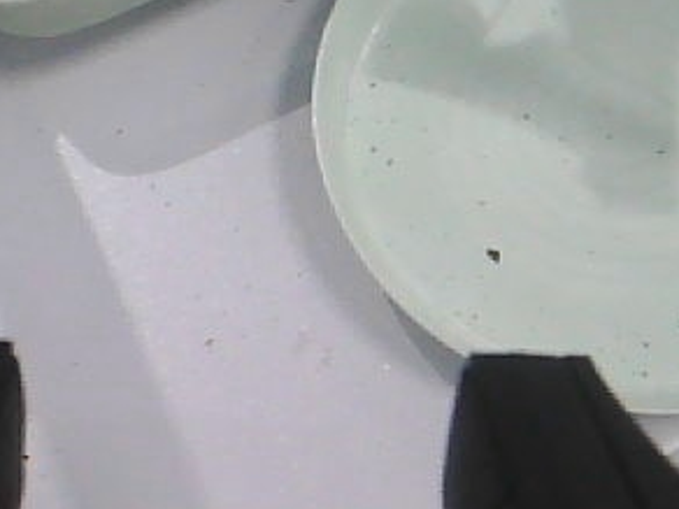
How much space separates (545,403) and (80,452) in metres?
0.253

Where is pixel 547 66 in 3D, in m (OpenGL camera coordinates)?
(0.066, 0.060, -0.365)

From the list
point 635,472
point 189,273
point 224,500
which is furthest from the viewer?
point 189,273

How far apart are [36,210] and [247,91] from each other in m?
0.079

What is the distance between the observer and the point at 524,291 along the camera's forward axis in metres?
0.342

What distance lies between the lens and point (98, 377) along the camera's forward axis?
1.126ft

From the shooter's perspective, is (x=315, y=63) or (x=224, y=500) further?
(x=315, y=63)

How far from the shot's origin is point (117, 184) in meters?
0.362

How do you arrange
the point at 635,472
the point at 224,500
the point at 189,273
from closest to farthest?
1. the point at 635,472
2. the point at 224,500
3. the point at 189,273

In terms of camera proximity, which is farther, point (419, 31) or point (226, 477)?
point (419, 31)

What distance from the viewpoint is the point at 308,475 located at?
331 millimetres

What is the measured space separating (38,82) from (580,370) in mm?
297

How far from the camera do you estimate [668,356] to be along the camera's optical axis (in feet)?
1.098

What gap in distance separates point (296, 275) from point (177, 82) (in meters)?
0.078

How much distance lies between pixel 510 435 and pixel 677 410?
0.229m

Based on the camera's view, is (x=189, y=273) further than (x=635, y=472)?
Yes

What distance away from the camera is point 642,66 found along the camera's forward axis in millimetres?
363

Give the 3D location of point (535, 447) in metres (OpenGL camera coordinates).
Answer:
(0.016, -0.016, -0.100)

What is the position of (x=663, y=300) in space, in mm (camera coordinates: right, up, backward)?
(92, -13, -340)

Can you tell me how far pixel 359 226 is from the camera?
342 mm

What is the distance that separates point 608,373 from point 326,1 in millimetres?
150

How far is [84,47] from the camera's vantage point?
0.378 metres

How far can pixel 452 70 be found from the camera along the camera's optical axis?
1.199ft
